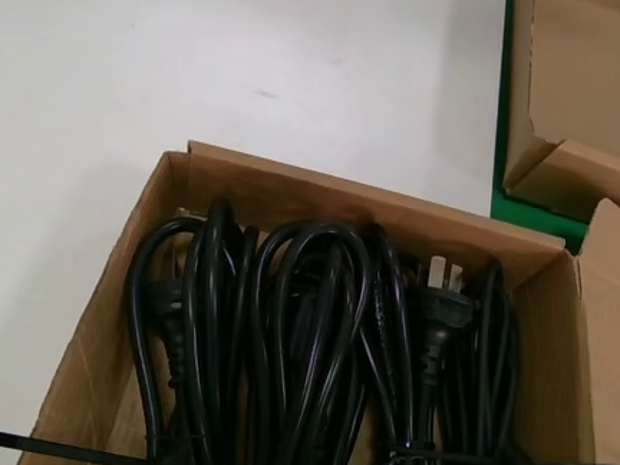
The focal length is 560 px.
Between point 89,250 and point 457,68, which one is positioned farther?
point 457,68

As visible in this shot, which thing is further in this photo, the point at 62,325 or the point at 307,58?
the point at 307,58

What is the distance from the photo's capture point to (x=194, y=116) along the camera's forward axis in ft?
1.036

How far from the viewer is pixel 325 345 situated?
0.721ft

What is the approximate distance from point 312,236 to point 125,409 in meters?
0.109

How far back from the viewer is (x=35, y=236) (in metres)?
0.269

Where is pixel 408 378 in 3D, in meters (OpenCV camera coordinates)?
(0.040, 0.060, 0.230)

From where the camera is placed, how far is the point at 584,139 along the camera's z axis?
1.204 feet

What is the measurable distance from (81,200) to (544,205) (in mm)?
256

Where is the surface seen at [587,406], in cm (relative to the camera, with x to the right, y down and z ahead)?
(11.3, 7.1, 22.7)

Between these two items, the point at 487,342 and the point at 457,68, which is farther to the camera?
the point at 457,68

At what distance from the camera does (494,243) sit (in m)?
0.257

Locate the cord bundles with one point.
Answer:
(309, 346)

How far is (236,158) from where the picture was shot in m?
0.242

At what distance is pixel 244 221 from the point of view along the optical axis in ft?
0.904

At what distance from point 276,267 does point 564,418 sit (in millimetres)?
136

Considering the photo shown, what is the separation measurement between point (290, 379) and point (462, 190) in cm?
16.9

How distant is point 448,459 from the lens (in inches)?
8.30
